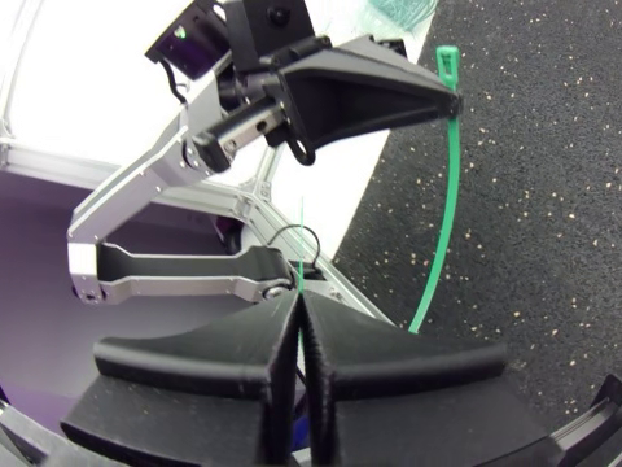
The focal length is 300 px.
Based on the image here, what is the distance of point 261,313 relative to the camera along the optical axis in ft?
0.251

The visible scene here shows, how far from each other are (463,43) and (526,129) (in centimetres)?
18.3

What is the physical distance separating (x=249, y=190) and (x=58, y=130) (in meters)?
0.538

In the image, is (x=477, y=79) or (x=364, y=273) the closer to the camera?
(x=477, y=79)

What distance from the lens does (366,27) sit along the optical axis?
43.7 cm

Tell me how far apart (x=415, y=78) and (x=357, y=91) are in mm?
35

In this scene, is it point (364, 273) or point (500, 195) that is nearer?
point (500, 195)

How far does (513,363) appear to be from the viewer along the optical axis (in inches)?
9.83

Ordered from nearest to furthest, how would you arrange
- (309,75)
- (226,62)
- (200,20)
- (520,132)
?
(309,75) → (200,20) → (226,62) → (520,132)

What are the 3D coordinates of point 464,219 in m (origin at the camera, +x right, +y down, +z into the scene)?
(0.193, -0.015, 0.335)

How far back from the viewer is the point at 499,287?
0.934 ft

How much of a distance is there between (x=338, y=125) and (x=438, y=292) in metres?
0.283

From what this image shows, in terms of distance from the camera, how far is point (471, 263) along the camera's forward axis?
12.59 inches

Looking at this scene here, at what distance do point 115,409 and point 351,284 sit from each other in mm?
456

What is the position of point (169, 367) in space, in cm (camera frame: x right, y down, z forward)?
(-2.1, 2.1, 3.7)

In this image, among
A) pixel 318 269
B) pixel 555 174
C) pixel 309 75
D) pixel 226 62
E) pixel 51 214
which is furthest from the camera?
pixel 51 214

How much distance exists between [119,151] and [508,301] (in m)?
0.802

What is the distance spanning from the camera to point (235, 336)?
0.184 feet

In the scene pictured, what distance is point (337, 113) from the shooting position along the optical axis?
0.484 ft

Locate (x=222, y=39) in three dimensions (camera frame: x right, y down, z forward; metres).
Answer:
(-0.061, -0.134, 0.166)

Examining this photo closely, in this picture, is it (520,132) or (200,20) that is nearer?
(200,20)

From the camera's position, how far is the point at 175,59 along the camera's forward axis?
0.161m

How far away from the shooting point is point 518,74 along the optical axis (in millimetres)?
271
